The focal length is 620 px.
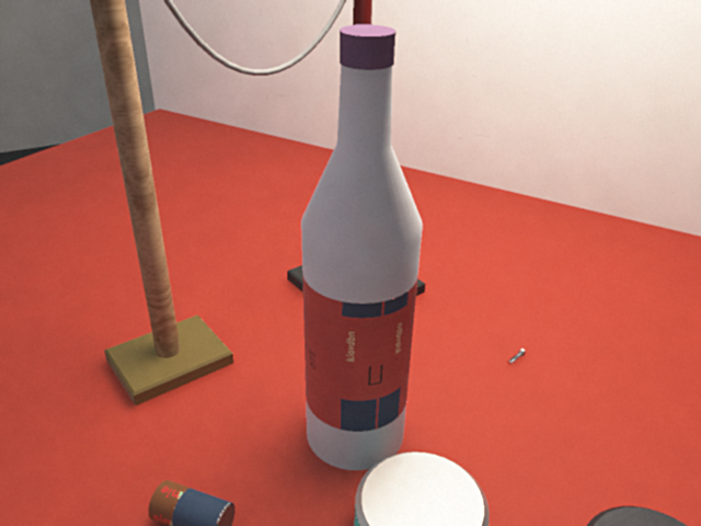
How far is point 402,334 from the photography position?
40.7 cm

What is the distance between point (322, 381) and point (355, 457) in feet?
0.228

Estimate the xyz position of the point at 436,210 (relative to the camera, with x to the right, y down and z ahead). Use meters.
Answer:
(0.113, -0.068, 0.818)

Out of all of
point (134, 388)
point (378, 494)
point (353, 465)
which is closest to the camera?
point (378, 494)

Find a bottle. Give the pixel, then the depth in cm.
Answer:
(359,270), 36.6 cm

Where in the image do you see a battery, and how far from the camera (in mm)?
(188, 506), 399 mm

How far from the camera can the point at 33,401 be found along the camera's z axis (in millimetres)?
510

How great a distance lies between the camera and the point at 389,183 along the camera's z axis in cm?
35.9

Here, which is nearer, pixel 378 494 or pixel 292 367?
pixel 378 494

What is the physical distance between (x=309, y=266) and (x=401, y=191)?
7.4cm

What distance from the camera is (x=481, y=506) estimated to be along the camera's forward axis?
0.391 meters

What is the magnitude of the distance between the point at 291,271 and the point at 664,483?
15.24 inches

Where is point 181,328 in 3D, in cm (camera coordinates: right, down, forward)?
(-15.6, 6.0, 57.2)

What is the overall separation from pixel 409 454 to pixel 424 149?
57.5cm

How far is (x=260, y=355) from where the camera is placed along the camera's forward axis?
56.5 centimetres

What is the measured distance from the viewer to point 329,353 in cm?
40.6

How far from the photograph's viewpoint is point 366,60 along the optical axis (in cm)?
32.5

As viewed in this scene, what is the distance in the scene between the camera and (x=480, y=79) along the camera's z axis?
82.5 centimetres
